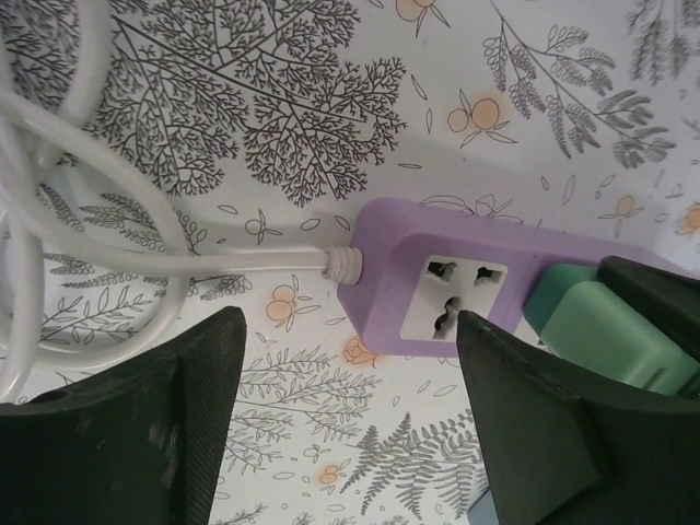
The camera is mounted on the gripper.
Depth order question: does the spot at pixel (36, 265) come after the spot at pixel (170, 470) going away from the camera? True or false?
true
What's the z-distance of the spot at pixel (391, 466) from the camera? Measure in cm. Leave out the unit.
23.3
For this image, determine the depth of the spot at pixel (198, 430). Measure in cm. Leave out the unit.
10.5
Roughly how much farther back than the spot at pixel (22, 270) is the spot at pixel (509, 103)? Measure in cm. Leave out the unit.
3.9
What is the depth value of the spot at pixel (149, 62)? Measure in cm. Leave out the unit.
12.2
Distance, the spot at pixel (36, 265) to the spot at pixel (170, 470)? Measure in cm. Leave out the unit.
7.3
